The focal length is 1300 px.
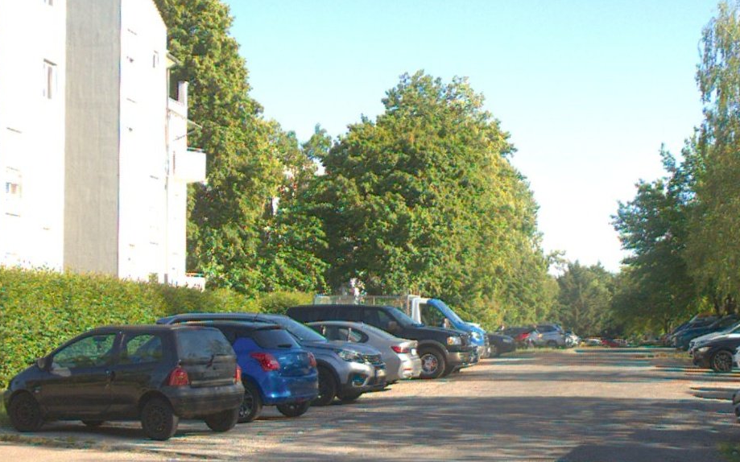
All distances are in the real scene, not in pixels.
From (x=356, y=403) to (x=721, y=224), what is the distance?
101 ft

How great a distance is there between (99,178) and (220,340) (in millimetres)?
36112

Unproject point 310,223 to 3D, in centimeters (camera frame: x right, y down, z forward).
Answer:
(-335, -42, 7338)

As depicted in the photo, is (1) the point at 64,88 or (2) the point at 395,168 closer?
(1) the point at 64,88

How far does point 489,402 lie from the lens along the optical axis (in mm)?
22270

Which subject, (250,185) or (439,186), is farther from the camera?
(439,186)

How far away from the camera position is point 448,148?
7963 centimetres

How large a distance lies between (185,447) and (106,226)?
1494 inches

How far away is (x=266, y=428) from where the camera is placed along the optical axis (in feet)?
59.6

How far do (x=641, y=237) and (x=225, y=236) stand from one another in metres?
25.7

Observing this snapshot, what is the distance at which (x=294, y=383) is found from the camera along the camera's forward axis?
65.5ft

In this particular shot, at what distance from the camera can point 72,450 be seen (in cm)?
1567

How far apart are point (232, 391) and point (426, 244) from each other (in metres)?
60.4

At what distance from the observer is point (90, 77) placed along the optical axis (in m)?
53.1

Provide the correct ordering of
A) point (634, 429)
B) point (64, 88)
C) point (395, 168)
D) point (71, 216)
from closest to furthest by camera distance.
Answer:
point (634, 429), point (64, 88), point (71, 216), point (395, 168)

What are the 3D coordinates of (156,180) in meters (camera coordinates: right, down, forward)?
(-9.28, -2.08, 56.76)

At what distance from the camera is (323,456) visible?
48.8 feet

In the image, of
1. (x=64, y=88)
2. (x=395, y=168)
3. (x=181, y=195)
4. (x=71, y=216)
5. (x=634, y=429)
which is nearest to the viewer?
(x=634, y=429)

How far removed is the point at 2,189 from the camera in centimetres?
4276

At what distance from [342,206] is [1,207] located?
35.3 metres

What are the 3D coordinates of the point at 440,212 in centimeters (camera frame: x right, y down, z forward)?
(416, -108, 7777)

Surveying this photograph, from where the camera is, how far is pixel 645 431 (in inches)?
677

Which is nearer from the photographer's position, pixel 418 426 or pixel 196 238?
pixel 418 426
